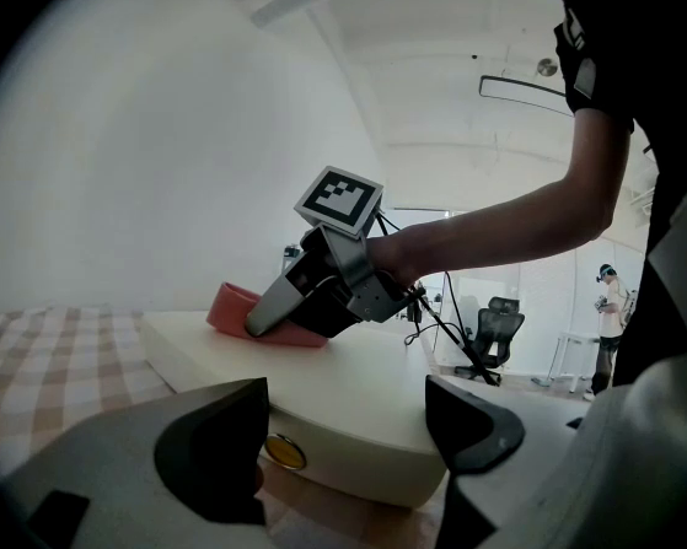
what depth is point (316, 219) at 0.161 meters
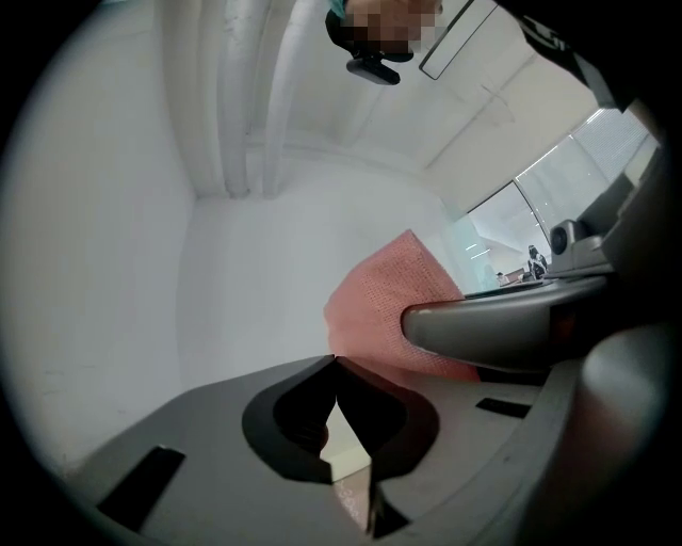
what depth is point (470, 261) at 1.491 meters
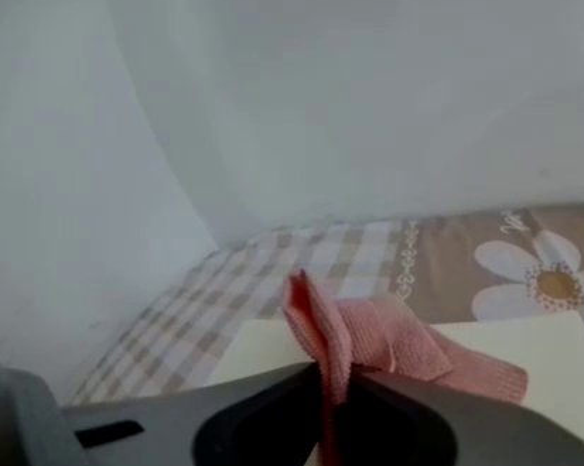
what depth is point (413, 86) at 0.236 meters
